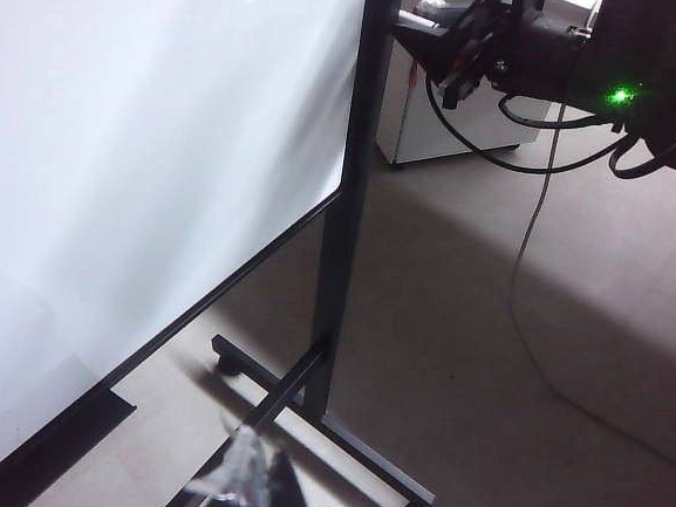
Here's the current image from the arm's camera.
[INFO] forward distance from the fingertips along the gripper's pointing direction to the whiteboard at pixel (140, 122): 24.8 centimetres
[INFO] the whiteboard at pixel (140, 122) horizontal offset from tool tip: left: 9.8 centimetres
